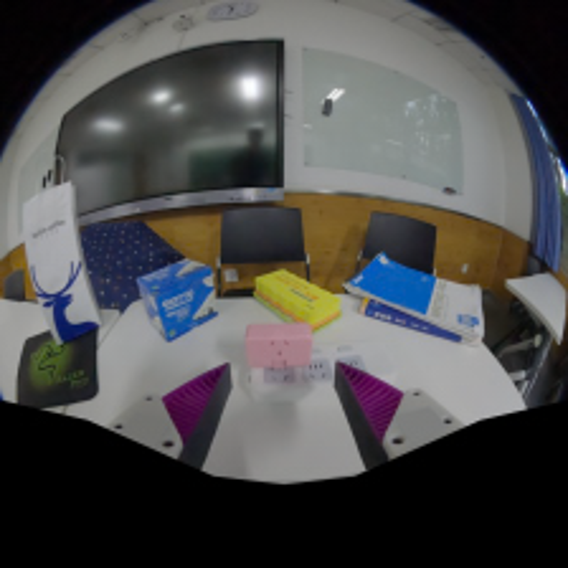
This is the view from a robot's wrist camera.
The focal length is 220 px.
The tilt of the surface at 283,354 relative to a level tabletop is 90°.
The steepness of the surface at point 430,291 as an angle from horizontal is 3°.
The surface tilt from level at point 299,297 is 2°.
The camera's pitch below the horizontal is 26°.
